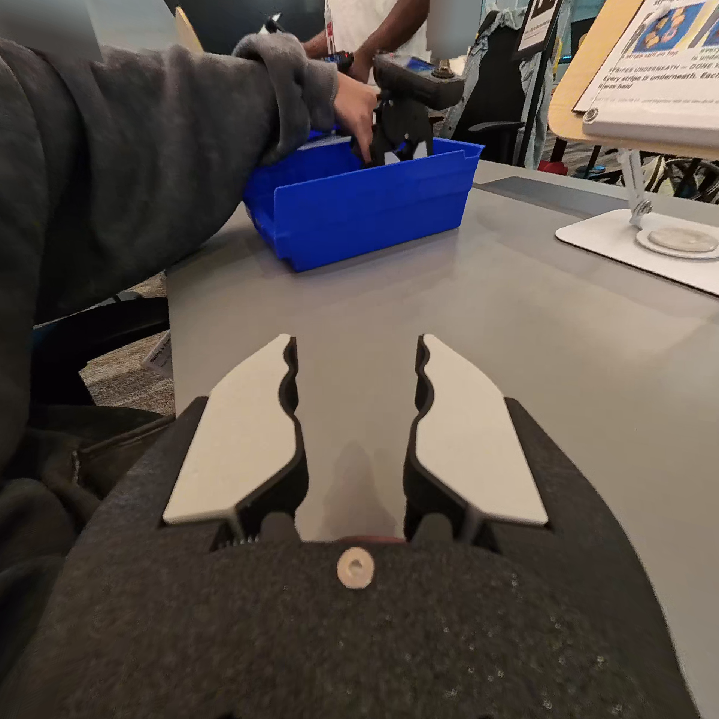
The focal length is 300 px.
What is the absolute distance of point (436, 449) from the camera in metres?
0.07

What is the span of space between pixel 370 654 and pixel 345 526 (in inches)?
5.44

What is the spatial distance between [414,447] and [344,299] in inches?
11.12

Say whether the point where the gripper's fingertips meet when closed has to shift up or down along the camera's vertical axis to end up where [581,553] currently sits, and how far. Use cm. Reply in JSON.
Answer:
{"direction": "down", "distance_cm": 4.5}

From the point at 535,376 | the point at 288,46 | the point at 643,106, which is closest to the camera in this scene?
the point at 535,376

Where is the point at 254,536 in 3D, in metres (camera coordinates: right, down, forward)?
(-0.023, 0.039, 0.067)

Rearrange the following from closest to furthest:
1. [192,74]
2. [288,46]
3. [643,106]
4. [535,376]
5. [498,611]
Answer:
[498,611] < [535,376] < [643,106] < [192,74] < [288,46]

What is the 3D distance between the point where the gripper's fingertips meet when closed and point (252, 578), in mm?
107

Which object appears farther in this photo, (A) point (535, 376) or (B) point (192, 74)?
(B) point (192, 74)

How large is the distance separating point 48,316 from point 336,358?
349 millimetres

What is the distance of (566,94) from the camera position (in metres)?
0.34

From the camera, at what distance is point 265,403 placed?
8.8 cm

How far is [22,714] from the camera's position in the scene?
39mm

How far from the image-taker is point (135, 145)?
319mm

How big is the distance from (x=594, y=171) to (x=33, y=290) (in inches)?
155.20

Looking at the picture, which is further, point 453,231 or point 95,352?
point 453,231

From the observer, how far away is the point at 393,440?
8.07 inches

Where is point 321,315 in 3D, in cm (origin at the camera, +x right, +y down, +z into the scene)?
(-4.1, -4.6, 31.9)

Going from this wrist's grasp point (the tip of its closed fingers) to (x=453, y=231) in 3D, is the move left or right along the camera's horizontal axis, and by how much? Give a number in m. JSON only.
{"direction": "right", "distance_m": 0.143}

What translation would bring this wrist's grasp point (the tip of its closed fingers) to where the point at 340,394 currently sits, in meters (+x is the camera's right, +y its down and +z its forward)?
(-0.015, 0.037, 0.094)

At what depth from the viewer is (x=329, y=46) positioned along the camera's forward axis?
1064 millimetres

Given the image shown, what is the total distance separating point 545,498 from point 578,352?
23.8cm

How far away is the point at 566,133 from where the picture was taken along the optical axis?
34.1cm

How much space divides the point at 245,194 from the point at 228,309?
0.25 metres

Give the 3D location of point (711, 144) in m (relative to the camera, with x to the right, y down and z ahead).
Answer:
(0.287, -0.176, 0.247)

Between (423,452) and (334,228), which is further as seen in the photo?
(334,228)

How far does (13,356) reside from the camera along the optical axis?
0.775ft
